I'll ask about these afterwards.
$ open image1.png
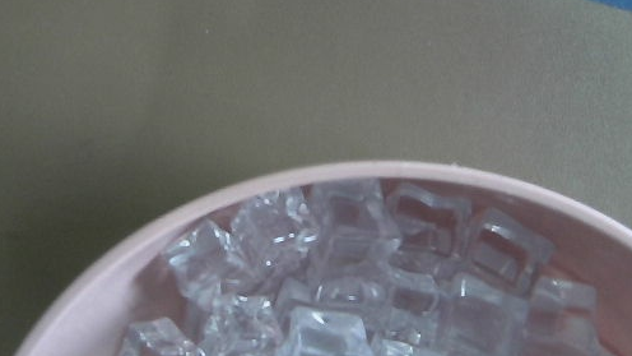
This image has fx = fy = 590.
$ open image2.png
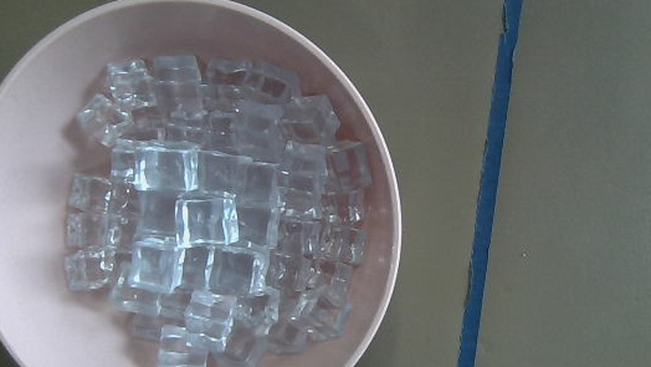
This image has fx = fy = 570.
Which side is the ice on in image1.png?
left
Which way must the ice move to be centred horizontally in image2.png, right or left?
right
